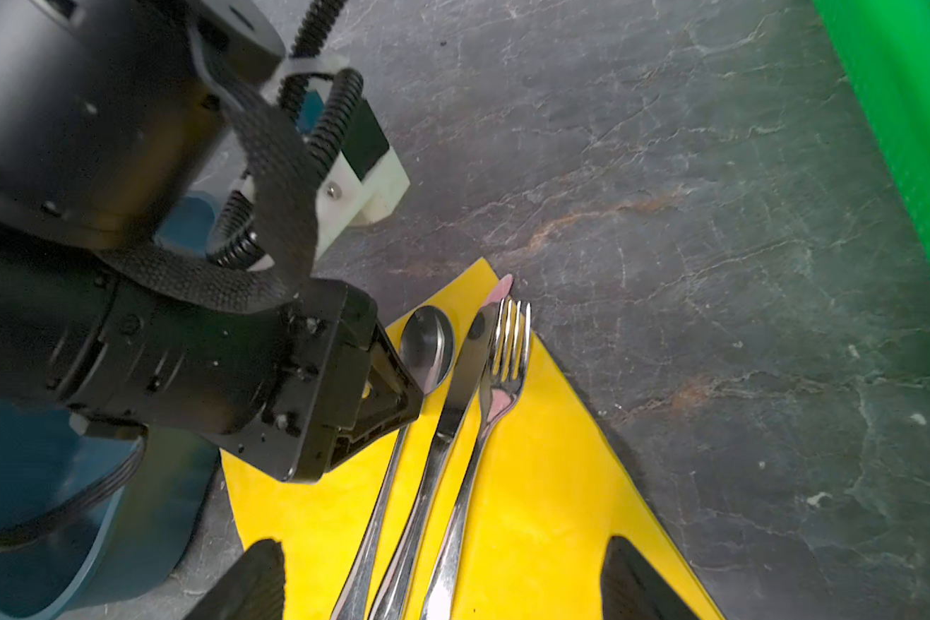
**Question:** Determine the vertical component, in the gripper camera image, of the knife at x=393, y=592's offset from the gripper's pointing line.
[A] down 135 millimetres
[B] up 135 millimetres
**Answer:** A

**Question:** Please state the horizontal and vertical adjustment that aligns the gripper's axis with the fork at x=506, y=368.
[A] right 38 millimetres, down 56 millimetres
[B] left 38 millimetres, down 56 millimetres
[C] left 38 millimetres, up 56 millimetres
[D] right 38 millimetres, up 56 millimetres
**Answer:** A

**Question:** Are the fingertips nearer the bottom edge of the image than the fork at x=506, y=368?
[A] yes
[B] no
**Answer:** A

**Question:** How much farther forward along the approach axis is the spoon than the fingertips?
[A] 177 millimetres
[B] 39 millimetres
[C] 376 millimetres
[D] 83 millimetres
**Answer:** A

